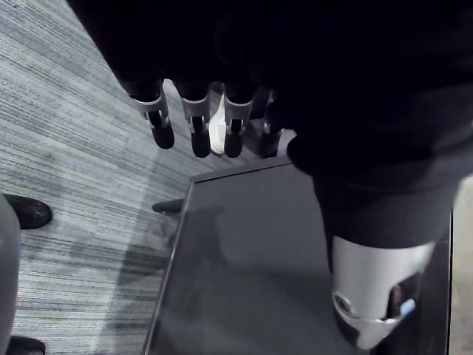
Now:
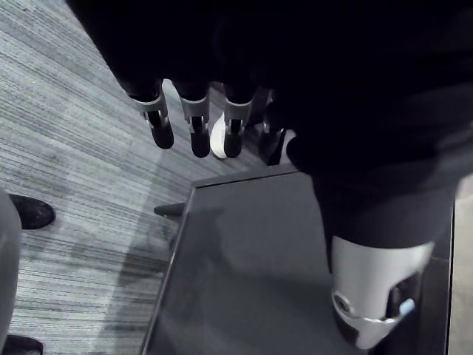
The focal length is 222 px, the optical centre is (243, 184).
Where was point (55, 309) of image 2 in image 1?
[56, 309]
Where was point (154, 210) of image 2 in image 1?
[153, 207]
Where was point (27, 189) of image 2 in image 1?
[24, 189]
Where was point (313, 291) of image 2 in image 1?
[316, 282]
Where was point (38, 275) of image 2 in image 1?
[38, 275]
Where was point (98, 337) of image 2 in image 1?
[100, 336]
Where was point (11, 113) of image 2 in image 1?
[5, 112]
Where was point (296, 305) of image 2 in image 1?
[299, 296]
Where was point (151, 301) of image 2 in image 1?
[153, 298]
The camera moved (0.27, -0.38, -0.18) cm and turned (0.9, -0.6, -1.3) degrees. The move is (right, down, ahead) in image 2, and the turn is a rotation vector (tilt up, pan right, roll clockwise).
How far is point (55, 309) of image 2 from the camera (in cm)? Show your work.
Same point in image 1: (56, 309)
Lens distortion: small
Corrected for the turn = (56, 309) rotated by (-0.9, 0.6, 1.3) degrees = (56, 308)
Shift in x = 56 - 55 = 1 px, too small to triangulate
Estimated depth ~ 51.0 cm
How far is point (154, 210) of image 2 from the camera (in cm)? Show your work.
Same point in image 1: (153, 207)
Lens distortion: small
Corrected for the turn = (153, 207) rotated by (-0.9, 0.6, 1.3) degrees = (155, 208)
Shift in y = 208 - 210 = -2 px, too small to triangulate
Estimated depth ~ 67.6 cm
